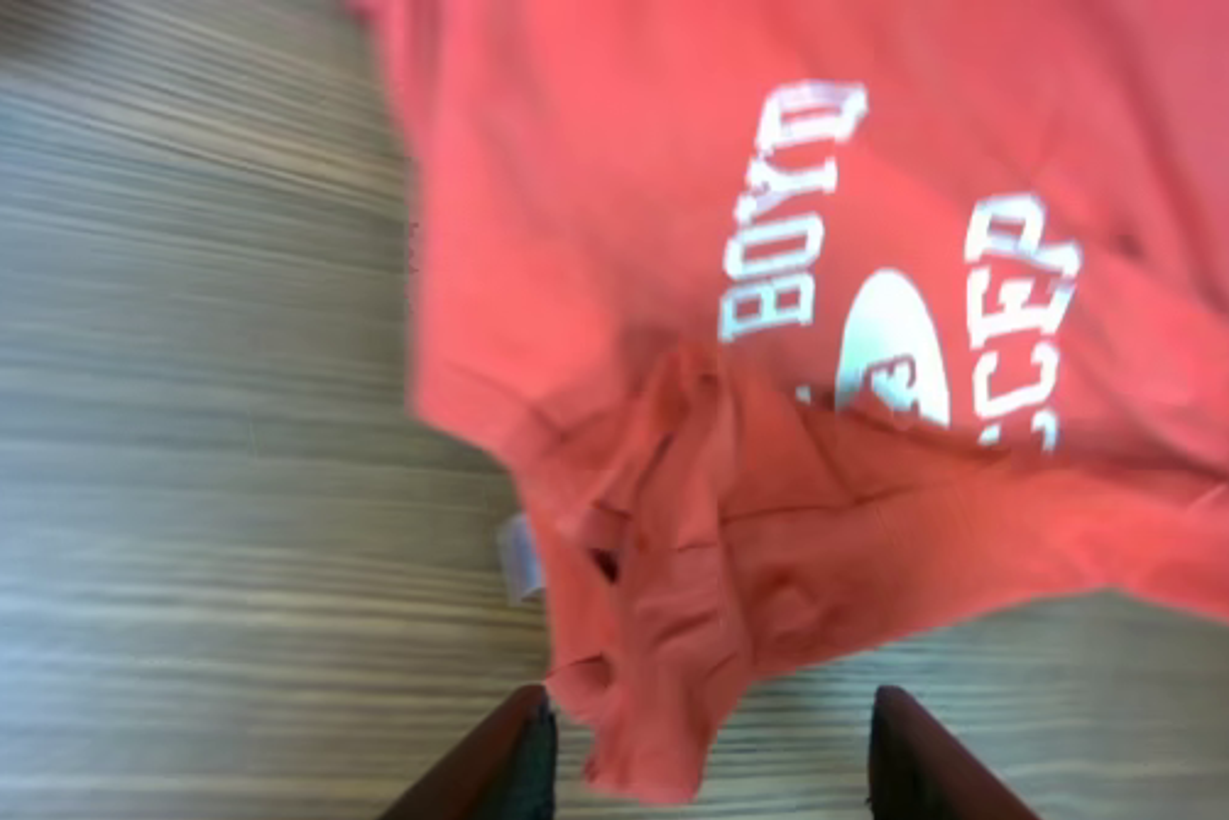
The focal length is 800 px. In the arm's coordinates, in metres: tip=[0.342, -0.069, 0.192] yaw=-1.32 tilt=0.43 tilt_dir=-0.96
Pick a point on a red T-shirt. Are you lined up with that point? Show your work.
Red T-shirt: at (667, 610)
Going straight down, the gripper lands at: (487, 380)
Error right in the image: about 0.053 m
Error up in the image: about -0.083 m
Image right, in the arm's axes = (cos(yaw), sin(yaw)) = (cos(-1.32), sin(-1.32)) = (0.248, -0.969)
Image up, in the arm's axes = (-sin(yaw), cos(yaw)) = (0.969, 0.248)
Move = error right * image right + error up * image up = 0.053 * (0.248, -0.969) + (-0.083) * (0.969, 0.248) = (-0.067, -0.072) m
Target = tip + move = (0.342, -0.069) + (-0.067, -0.072) = (0.275, -0.141) m
Length of the move = sqrt((-0.067)^2 + (-0.072)^2) = 0.098 m
Lined up (within 0.02 m)? 0.098 >= 0.02, so no
